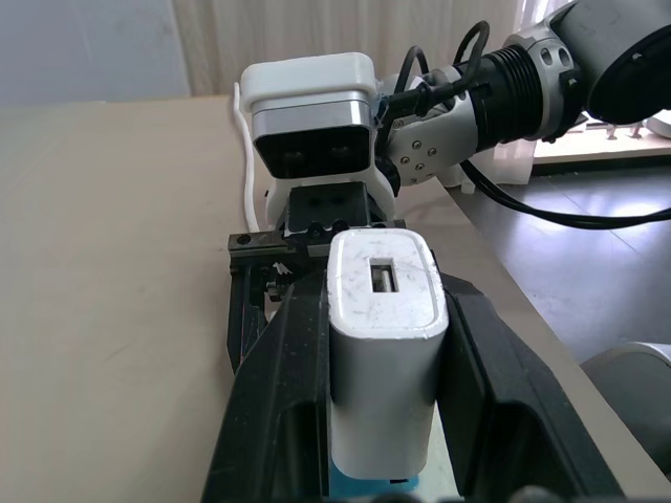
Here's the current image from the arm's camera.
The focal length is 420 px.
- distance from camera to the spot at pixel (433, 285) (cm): 8.3
